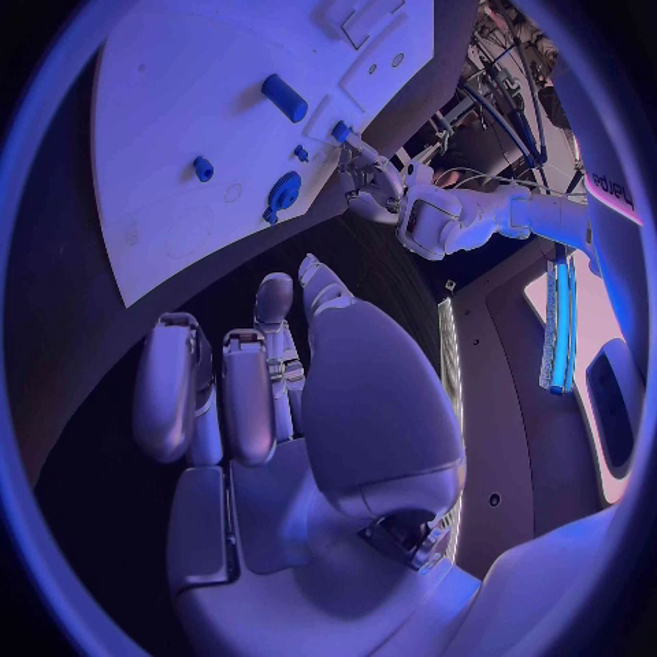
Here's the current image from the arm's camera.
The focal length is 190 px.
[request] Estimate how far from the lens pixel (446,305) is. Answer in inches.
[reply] 108.5 in
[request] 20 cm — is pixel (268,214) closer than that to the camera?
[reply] nope
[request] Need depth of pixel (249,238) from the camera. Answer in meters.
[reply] 0.314 m
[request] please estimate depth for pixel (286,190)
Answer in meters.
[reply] 0.248 m
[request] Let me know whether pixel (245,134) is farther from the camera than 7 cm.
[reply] yep
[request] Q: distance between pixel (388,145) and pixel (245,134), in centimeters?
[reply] 53.1 cm
